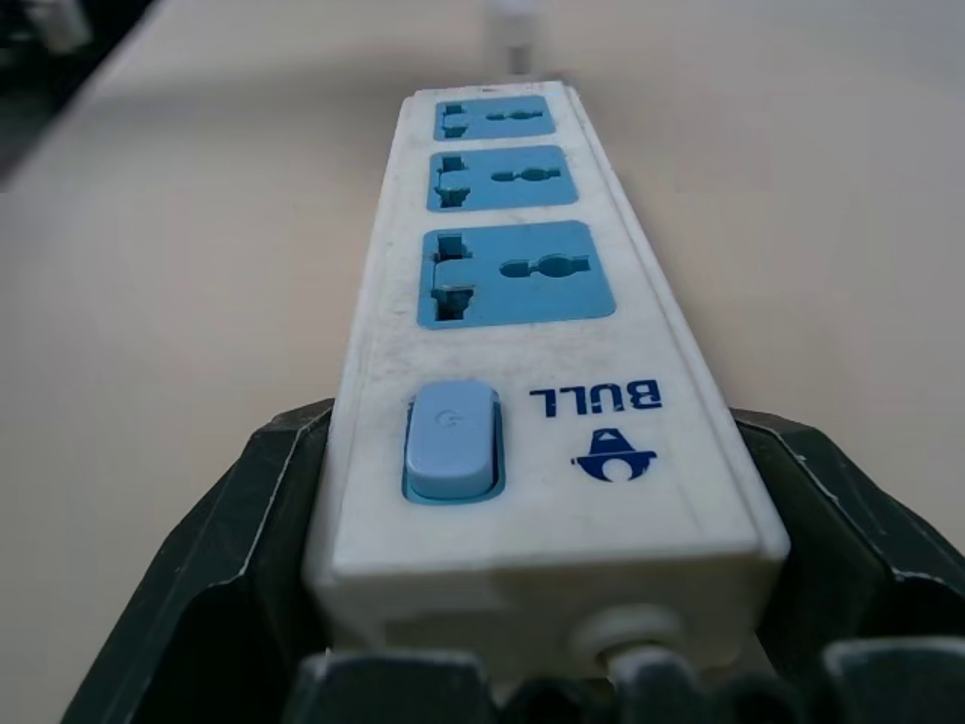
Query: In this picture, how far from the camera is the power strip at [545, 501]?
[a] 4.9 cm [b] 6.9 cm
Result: [b]
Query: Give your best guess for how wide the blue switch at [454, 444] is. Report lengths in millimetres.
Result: 11 mm
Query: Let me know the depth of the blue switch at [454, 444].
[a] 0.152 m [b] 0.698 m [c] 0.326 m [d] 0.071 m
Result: [d]
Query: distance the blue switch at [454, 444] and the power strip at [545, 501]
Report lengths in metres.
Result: 0.013 m
